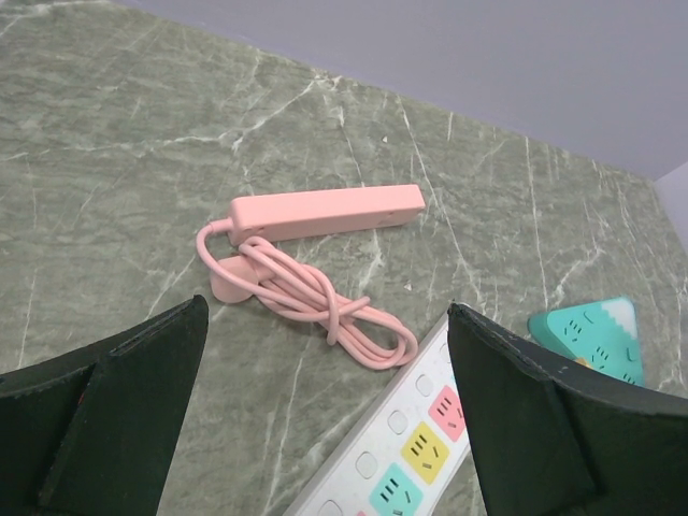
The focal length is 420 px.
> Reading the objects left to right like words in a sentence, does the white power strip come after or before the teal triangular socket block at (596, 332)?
Before
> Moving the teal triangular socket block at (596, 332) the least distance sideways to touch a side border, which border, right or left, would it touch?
Right
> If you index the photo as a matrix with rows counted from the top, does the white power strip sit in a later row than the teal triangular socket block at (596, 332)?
Yes
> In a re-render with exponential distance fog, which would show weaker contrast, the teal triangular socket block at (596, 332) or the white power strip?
The teal triangular socket block
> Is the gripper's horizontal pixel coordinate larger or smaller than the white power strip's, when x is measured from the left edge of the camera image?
Smaller
